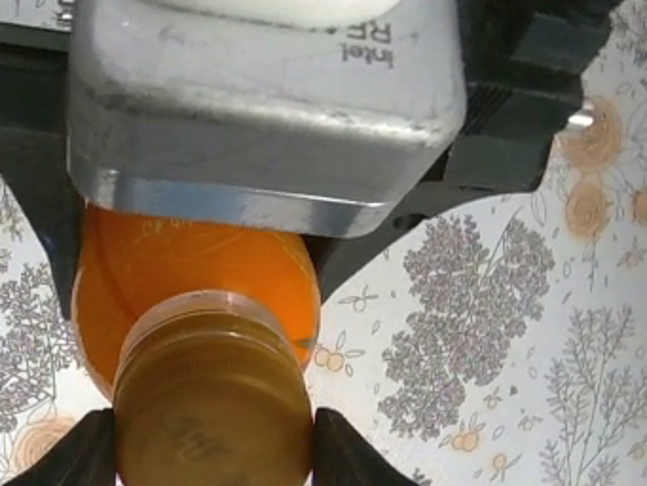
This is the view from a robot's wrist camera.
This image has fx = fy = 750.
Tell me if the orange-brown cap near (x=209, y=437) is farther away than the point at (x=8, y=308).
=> Nope
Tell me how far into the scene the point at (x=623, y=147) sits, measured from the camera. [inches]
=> ~17.4 inches
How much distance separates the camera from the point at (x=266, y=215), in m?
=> ~0.092 metres
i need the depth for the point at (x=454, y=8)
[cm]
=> ~8.5 centimetres
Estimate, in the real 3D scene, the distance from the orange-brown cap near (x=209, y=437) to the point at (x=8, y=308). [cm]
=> ~22.3 centimetres
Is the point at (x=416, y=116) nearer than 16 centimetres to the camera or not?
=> Yep
